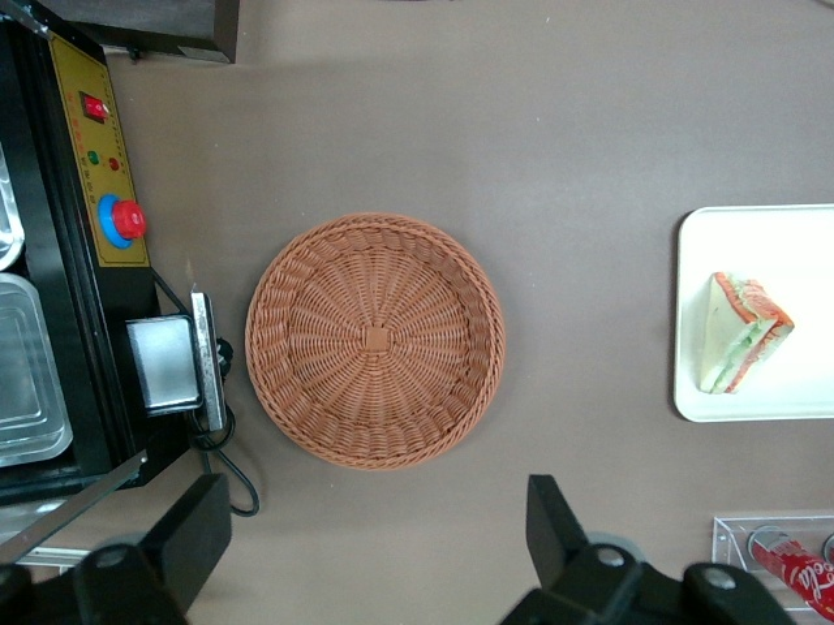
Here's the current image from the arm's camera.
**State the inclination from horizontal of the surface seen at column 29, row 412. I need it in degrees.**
approx. 5 degrees

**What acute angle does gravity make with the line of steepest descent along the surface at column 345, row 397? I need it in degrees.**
approx. 89 degrees

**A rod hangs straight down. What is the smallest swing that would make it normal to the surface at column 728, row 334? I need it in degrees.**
approx. 86 degrees

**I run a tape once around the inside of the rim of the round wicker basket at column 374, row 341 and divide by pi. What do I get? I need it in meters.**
approx. 0.273 m

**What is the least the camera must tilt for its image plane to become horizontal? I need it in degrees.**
approx. 6 degrees

